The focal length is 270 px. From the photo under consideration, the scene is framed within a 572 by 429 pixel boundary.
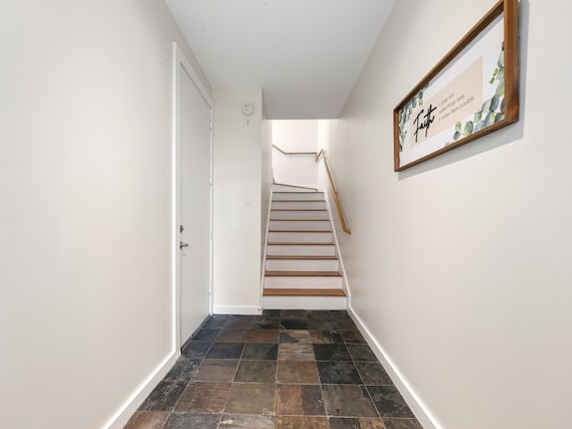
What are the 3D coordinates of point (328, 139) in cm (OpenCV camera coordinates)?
(72, -130, 459)

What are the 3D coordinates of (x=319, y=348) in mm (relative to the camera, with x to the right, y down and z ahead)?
(255, 1040, 2076)

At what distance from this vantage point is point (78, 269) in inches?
39.3

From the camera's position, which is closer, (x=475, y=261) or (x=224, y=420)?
(x=475, y=261)

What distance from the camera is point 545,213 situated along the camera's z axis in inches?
28.7

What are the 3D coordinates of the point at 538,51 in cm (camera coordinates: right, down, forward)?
(69, -45, 75)

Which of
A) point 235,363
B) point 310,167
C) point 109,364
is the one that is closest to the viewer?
point 109,364

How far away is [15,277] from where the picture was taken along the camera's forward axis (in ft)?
2.49

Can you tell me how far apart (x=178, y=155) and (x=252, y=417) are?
1657mm

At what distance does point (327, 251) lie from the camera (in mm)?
3582

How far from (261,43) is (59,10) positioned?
4.70ft

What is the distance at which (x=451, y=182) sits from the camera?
1.13 metres

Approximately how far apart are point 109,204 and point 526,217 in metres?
1.54

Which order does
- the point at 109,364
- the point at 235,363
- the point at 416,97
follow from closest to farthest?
the point at 109,364, the point at 416,97, the point at 235,363

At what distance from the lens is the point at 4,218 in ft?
2.39

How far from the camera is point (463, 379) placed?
106 centimetres

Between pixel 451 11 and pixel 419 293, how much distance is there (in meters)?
1.29

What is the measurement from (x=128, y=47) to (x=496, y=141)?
1.64m

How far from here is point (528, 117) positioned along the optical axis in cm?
78

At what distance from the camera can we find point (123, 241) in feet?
4.16

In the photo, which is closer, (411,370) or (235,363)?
(411,370)

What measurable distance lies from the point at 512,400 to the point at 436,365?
1.33 ft
